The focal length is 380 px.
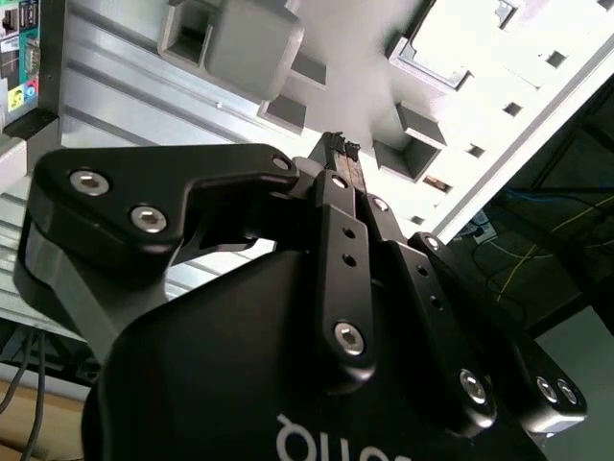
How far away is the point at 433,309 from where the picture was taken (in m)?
0.091

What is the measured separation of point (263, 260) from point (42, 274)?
1.86 inches

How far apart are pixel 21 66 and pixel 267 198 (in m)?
0.240

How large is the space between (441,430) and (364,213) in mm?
73

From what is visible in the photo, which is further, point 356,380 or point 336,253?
point 336,253

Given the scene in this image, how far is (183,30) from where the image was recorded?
24.4cm

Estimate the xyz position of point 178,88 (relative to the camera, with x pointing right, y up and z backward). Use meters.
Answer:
(-0.095, 0.106, -0.286)

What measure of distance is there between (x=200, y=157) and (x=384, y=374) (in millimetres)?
69

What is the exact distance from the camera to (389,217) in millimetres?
134

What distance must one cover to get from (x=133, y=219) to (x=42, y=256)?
0.024m

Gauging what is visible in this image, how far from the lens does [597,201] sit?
125.0 centimetres

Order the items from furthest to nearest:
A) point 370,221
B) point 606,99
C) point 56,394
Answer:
point 606,99
point 56,394
point 370,221

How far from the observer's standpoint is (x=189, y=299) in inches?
2.76

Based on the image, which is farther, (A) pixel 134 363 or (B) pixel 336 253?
(B) pixel 336 253

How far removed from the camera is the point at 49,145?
11.44 inches

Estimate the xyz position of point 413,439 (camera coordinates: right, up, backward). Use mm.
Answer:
(20, -38, -69)

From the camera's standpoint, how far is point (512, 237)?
1375 mm

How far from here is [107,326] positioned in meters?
0.067

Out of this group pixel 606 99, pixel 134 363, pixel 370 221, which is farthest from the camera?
pixel 606 99

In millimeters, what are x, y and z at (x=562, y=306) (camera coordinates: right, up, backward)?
(1091, -329, -1592)

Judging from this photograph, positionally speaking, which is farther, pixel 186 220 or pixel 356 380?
pixel 186 220

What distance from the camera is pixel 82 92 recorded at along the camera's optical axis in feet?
0.955

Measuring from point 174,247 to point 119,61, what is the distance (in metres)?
0.262
